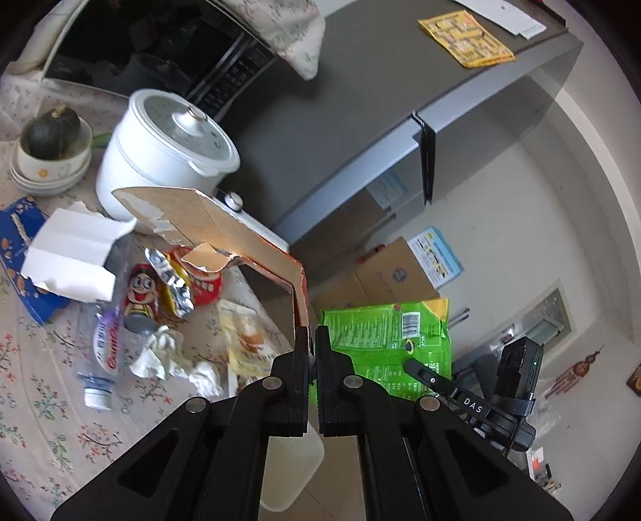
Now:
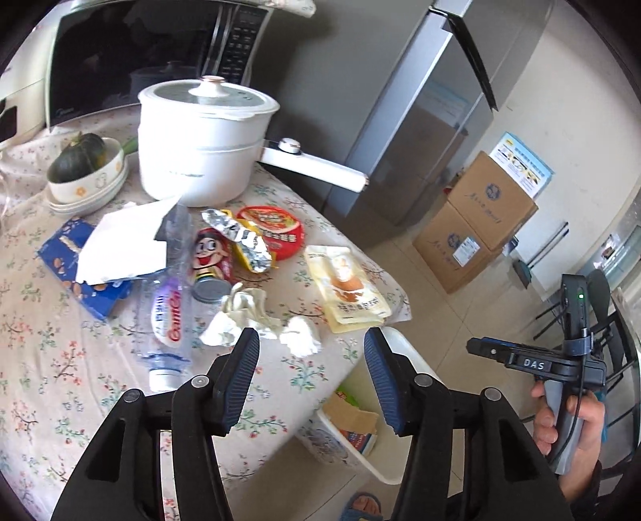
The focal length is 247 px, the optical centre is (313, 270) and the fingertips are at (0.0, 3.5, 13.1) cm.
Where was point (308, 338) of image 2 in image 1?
[212, 382]
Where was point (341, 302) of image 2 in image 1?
[244, 350]
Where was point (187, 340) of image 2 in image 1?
[118, 367]
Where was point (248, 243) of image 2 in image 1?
[176, 288]
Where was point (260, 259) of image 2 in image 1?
[183, 305]
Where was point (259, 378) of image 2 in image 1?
[169, 407]
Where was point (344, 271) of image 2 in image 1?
[249, 328]
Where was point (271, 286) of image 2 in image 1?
[187, 329]
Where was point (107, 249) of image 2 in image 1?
[58, 258]
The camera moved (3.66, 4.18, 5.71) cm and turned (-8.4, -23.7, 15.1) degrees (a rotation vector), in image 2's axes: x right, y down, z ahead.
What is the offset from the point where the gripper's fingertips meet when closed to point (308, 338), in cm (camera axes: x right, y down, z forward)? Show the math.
Same point in image 1: (212, 382)
Lens distortion: too large to triangulate
Depth ≈ 26.8 cm
Right of the camera ≈ -0.5 cm
Down from the camera ≈ 7.7 cm
From the fingertips = (right, down, depth) - fingertips = (-0.5, 7.7, 26.8) - (0.0, 3.5, 13.1) = (-0.5, 4.2, 13.7) cm
Between the fingers? no
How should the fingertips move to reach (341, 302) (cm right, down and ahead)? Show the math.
Same point in image 1: (244, 350)
Lens distortion: too large to triangulate
Depth ≈ 34.3 cm
Right of the camera = (x - centre x) × depth / focal length = (341 - 313) × 34.3 / 247 = 3.9 cm
Down from the camera = (y - centre y) × depth / focal length = (302 - 270) × 34.3 / 247 = 4.4 cm
From the fingertips = (right, down, depth) - fingertips = (3.9, 4.4, 34.3) - (0.0, 3.5, 13.1) = (3.9, 0.9, 21.2) cm
Between the fingers? no
